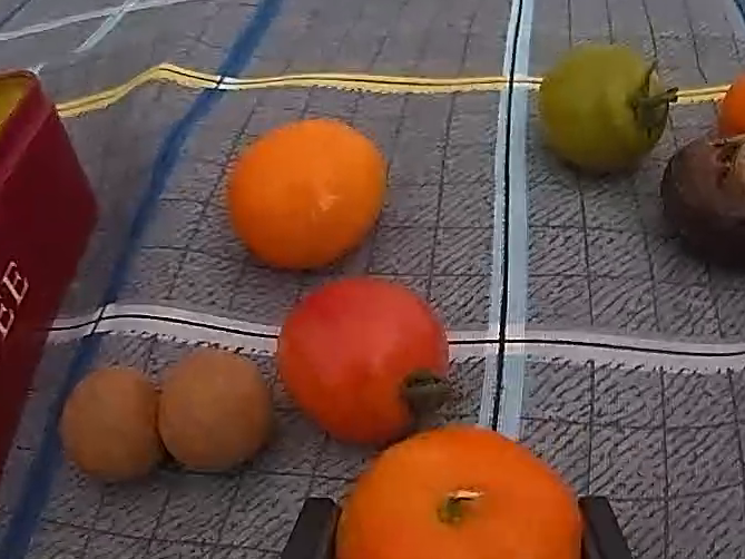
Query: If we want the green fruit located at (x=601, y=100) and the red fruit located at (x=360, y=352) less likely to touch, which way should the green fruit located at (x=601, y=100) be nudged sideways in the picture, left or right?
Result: right
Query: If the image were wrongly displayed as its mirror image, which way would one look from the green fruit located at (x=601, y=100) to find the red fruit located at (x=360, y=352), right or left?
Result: right
